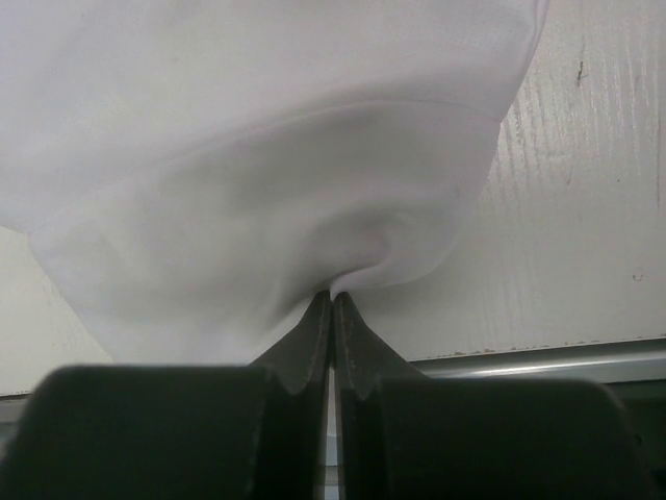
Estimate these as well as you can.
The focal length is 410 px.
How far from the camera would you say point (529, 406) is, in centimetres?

3.2 cm

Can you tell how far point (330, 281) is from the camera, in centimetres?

14.8 cm

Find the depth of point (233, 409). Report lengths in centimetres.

3.2 cm

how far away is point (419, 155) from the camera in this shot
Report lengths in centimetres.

13.2 cm

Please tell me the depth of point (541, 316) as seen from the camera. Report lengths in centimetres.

13.9 cm

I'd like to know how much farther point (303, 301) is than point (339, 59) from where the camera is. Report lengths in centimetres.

2.1 cm

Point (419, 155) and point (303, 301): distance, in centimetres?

6.6 cm

